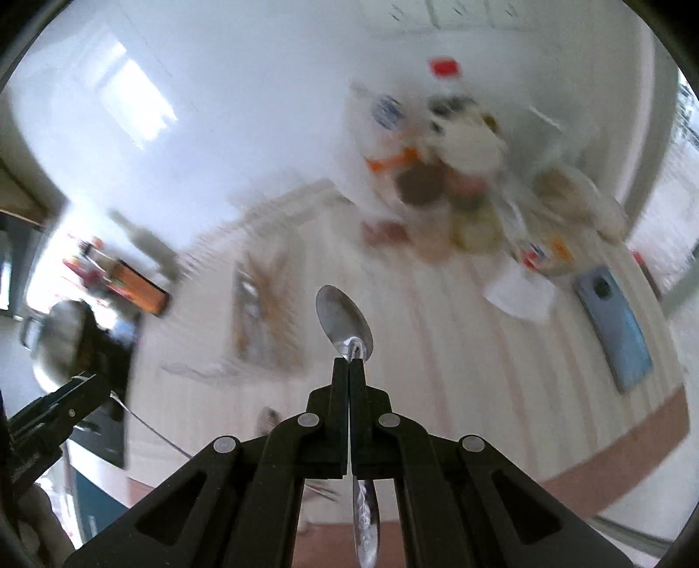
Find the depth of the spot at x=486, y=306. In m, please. ~0.288 m
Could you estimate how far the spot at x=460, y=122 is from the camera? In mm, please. ~202 mm
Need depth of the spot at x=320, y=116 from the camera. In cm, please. ~32.0 cm
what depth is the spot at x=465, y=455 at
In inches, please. ~2.4 in
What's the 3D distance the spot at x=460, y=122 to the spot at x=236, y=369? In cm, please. ~42.0 cm
